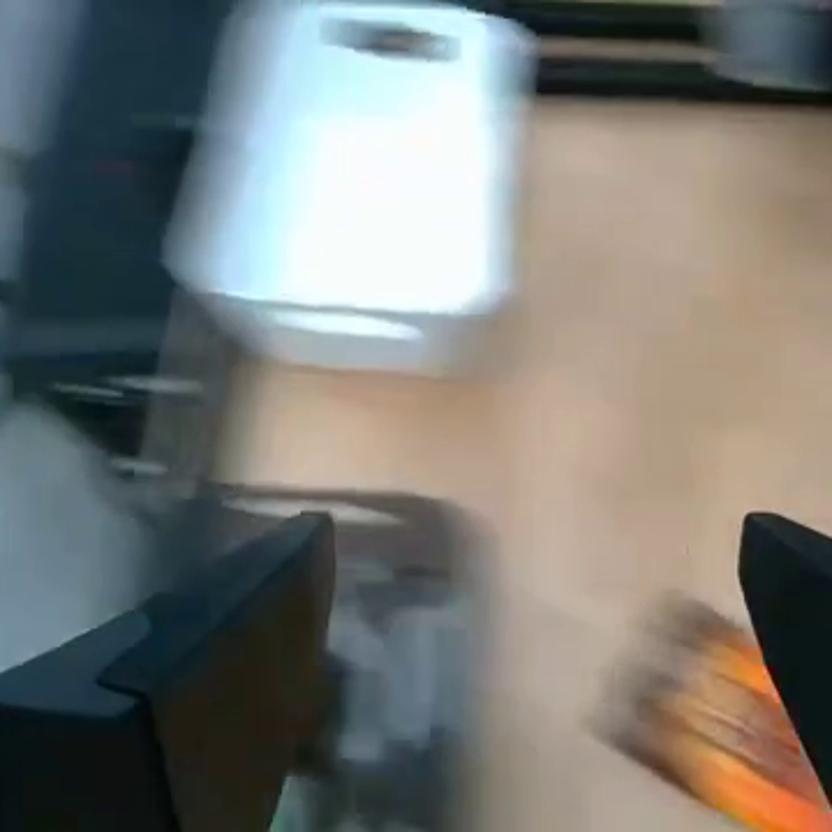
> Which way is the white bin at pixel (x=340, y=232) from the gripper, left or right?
Left for the white bin at pixel (x=340, y=232).
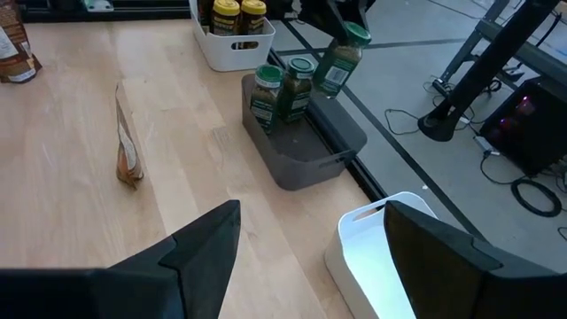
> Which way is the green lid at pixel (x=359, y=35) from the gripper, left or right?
Right for the green lid at pixel (x=359, y=35).
